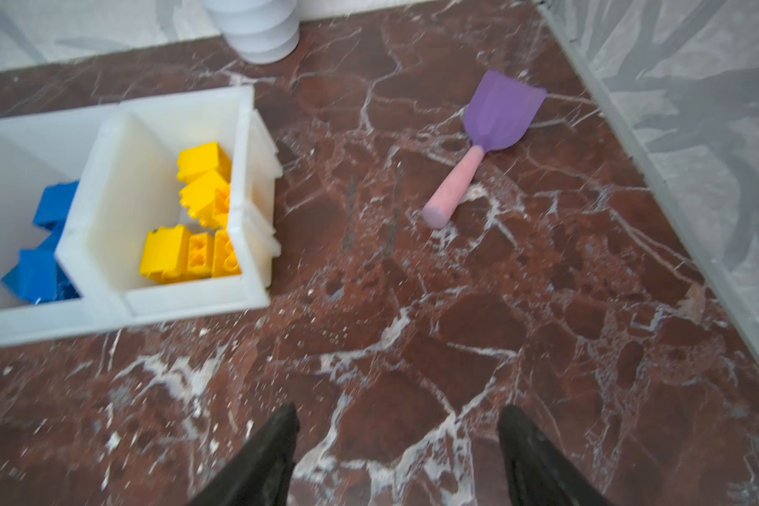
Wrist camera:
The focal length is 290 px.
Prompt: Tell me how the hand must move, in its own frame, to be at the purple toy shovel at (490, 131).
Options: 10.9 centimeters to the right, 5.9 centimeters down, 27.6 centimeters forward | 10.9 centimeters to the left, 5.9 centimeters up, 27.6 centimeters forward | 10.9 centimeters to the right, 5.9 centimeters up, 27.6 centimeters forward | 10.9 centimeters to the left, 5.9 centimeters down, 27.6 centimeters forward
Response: 10.9 centimeters to the right, 5.9 centimeters up, 27.6 centimeters forward

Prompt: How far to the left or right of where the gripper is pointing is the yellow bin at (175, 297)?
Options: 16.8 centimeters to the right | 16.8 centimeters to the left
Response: 16.8 centimeters to the left

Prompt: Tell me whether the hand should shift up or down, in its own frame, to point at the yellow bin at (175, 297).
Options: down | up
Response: down

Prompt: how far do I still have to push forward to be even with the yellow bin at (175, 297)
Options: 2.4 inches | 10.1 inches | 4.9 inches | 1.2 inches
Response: 4.9 inches

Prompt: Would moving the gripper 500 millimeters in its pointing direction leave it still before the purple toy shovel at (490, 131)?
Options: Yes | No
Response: No

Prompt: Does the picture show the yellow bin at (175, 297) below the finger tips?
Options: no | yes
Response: no

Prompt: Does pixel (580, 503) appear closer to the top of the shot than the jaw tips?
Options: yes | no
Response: no

